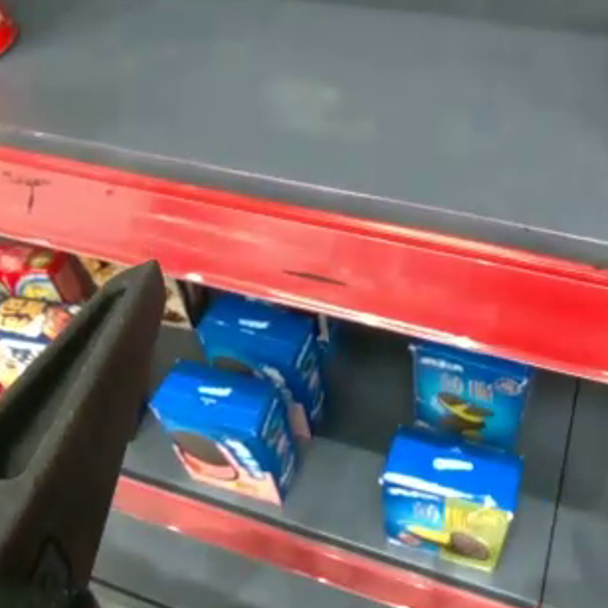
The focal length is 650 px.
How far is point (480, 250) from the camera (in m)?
0.230
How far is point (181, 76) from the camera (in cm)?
30.4
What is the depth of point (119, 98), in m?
0.295
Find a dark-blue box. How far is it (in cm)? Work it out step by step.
Pixel: (468, 383)
Edges: (414, 382), (524, 408)
Apparent size = √((524 − 414)² + (408 − 382)²) = 113 px
Physical size ≈ 9.7 cm
Depth = focal length × physical size / apparent size = 650 × 9.7 / 113 = 55.8 cm
